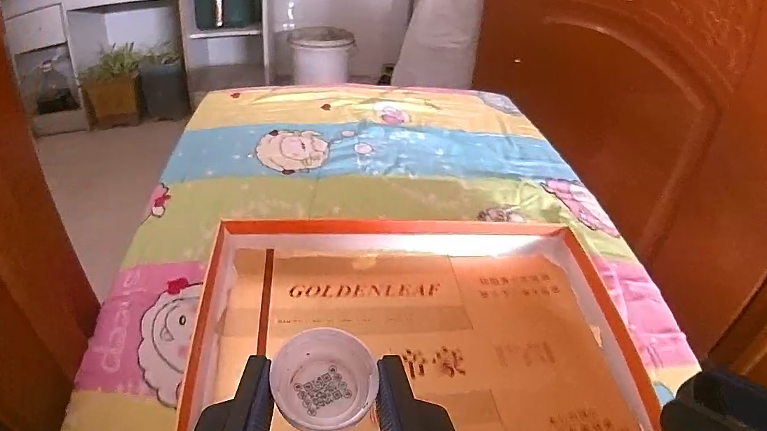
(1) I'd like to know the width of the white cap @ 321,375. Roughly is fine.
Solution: 3 centimetres
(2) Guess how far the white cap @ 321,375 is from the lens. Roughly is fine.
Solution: 12 centimetres
